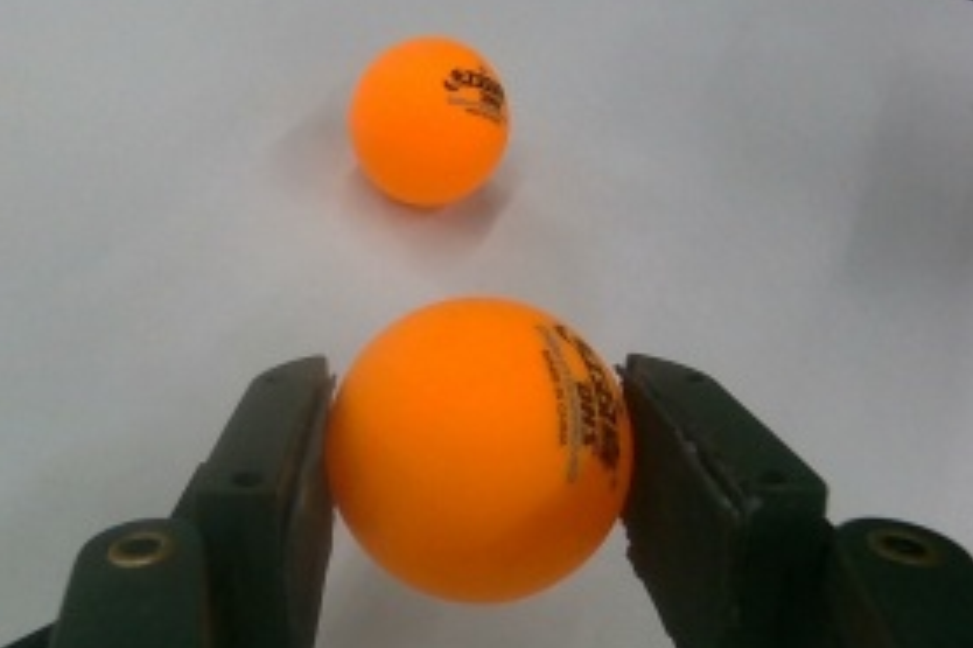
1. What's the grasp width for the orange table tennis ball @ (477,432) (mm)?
About 34 mm, judging by the image.
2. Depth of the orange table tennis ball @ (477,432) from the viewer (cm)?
Roughly 7.4 cm from the viewpoint.
